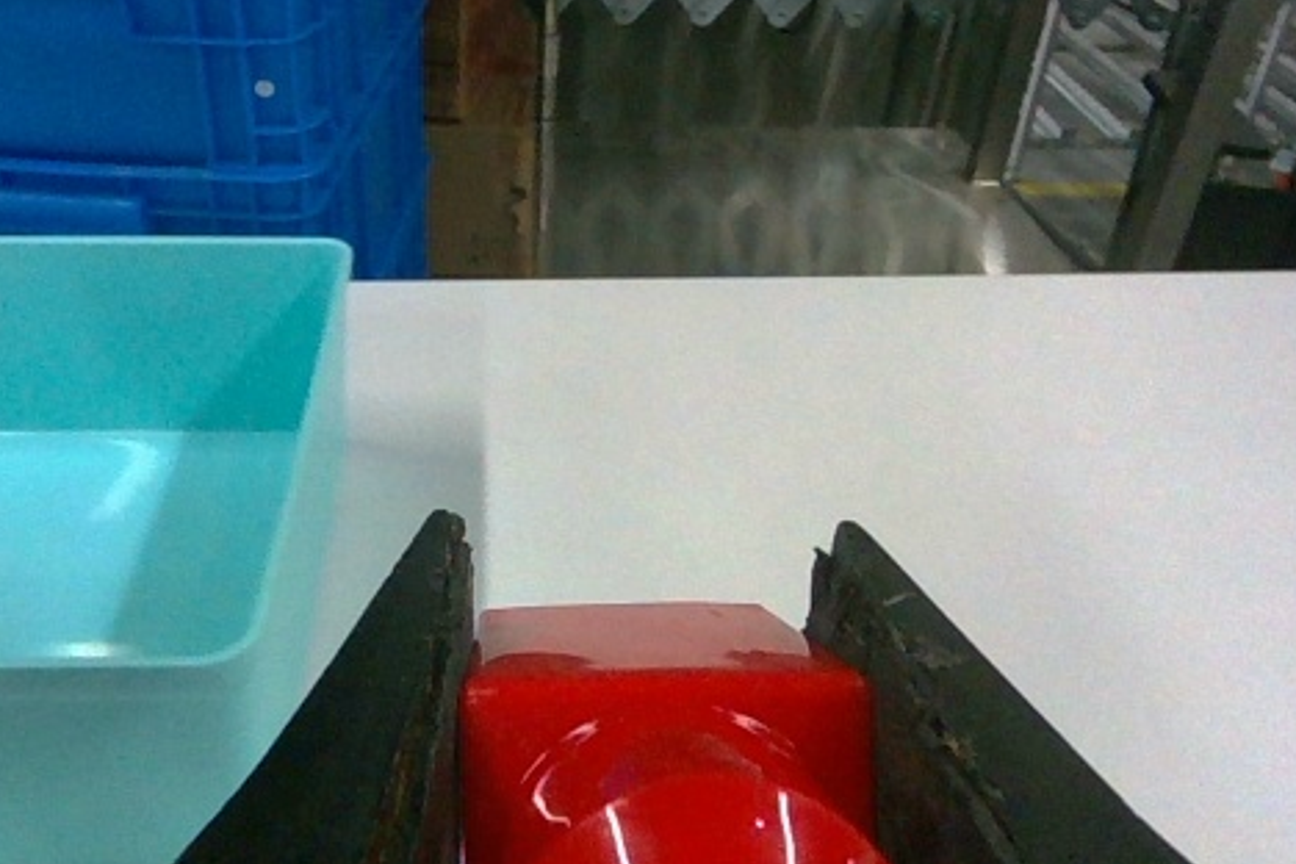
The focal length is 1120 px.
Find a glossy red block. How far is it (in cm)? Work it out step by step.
Location: (668, 779)
Edge pixels: (466, 778), (870, 778)
Span in the image = 870 - 466 = 404 px
Real span ~ 2.7 cm
Distance from the camera = focal length * real span / span in the image = 1120 * 2.7 / 404 = 7.5 cm
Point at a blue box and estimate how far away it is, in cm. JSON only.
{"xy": [59, 26], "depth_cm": 63.3}
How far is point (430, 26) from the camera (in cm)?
103.5
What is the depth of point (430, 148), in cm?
110.4
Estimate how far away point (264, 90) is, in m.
0.647
